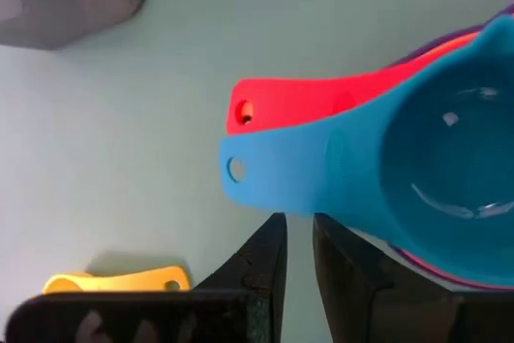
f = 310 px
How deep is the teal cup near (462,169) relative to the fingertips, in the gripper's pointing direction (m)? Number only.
0.014
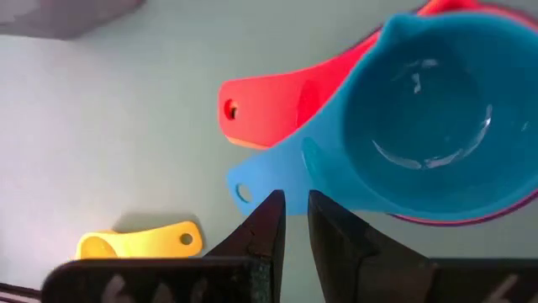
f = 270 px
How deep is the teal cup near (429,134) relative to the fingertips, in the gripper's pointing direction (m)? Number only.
0.017
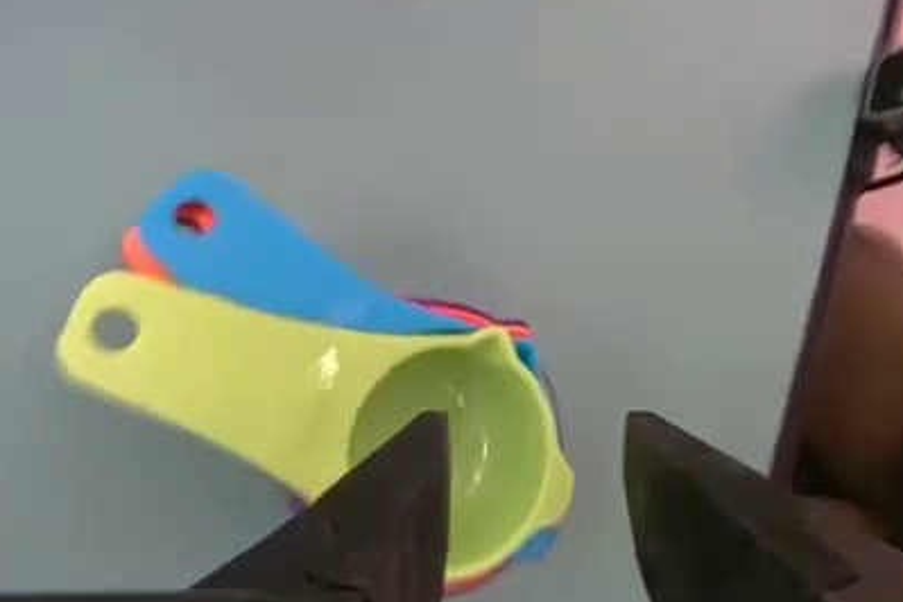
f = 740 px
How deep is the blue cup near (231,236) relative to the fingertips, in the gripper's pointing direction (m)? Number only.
0.081
